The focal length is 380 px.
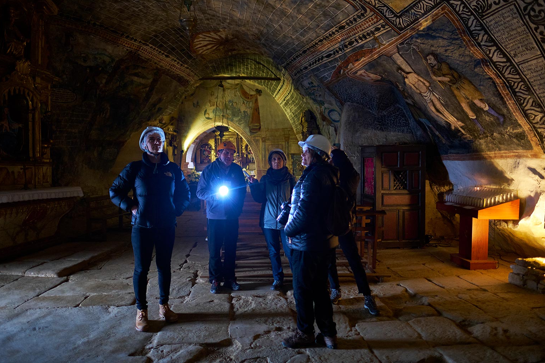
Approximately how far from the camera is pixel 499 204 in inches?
221

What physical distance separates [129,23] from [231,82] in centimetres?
774

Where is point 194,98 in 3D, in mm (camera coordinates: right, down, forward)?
(-3331, -3548, 16162)

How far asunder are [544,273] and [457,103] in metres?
2.61

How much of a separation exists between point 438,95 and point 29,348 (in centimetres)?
600

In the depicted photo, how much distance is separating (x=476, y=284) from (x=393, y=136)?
379 centimetres

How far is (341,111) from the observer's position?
870 cm

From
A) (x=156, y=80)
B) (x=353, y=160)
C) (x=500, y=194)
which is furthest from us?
(x=156, y=80)

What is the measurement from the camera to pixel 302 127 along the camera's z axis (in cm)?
1095

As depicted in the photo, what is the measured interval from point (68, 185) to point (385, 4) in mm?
7611

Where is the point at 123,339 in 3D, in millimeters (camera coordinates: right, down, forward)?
(-1291, 1369, 3307)

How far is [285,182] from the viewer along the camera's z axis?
4.65 m

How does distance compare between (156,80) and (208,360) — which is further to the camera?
(156,80)

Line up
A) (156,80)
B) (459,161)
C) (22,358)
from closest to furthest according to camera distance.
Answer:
1. (22,358)
2. (459,161)
3. (156,80)

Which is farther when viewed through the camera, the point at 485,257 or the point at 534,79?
the point at 485,257

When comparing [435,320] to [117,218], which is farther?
[117,218]

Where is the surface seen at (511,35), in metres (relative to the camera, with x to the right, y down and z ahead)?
(2.63, -1.61, 4.13)

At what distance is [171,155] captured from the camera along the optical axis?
15615 millimetres

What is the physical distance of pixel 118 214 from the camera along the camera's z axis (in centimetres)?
901

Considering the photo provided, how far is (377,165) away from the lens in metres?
7.25

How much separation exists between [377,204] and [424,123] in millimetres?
1751

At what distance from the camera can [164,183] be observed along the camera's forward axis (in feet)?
12.0

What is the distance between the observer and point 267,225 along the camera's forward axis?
4.63 meters
